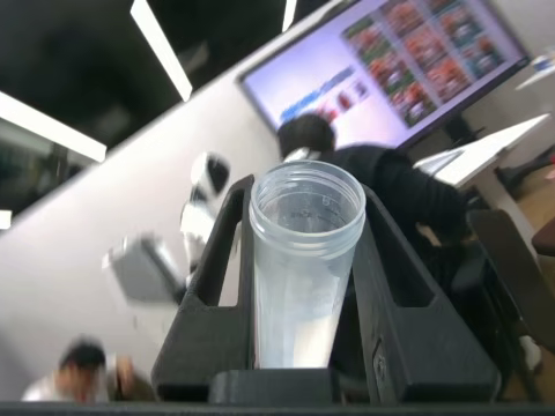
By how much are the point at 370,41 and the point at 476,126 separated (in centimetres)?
111.7

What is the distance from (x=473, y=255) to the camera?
845 millimetres

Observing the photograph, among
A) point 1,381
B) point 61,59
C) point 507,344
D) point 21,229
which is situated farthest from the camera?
point 61,59

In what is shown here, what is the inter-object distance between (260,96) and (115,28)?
173.5 cm

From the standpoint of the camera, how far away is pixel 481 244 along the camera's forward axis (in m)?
0.821

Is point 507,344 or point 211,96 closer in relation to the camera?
point 507,344

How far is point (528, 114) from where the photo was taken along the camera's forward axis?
3100 mm

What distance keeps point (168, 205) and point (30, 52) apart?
178.4 centimetres

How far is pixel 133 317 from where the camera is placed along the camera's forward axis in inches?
67.35

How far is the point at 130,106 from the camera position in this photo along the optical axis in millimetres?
4133

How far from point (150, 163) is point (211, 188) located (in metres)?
1.324

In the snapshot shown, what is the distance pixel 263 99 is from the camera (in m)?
2.720

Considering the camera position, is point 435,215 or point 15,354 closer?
point 435,215

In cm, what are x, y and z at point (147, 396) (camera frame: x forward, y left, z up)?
(200.2, 70.7, -102.7)

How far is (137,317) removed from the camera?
1.711m

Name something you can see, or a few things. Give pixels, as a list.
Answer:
- tube (304, 266)

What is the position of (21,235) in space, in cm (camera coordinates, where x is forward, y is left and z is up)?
(287.1, 201.8, -21.4)

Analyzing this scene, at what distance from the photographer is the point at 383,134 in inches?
107.65
